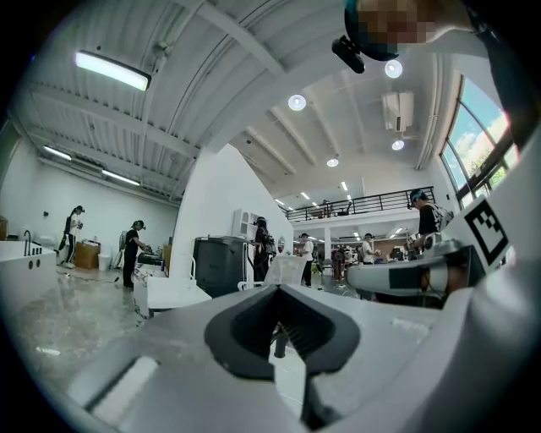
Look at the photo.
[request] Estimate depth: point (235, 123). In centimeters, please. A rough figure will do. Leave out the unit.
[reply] 128
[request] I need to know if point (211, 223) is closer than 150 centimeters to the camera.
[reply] no
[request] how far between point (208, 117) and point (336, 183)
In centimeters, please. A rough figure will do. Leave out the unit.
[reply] 615
